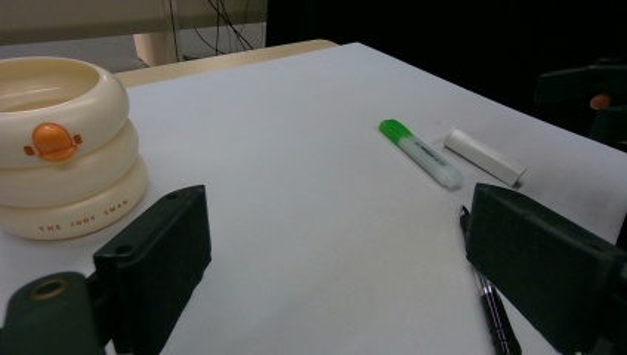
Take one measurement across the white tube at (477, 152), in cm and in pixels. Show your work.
Real span ≈ 8.9 cm
Endpoints: (448, 135), (520, 179)
Apparent span = √((520 − 448)² + (179 − 135)²) = 84 px
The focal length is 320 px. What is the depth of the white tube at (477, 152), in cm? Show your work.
Distance = focal length × real span ÷ apparent span = 320 × 8.9 ÷ 84 = 33.9 cm
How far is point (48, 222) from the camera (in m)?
0.21
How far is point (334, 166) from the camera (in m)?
0.34
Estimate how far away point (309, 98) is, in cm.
45.0
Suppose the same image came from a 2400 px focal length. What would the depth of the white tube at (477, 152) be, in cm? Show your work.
Distance = focal length × real span ÷ apparent span = 2400 × 8.9 ÷ 84 = 254.3 cm
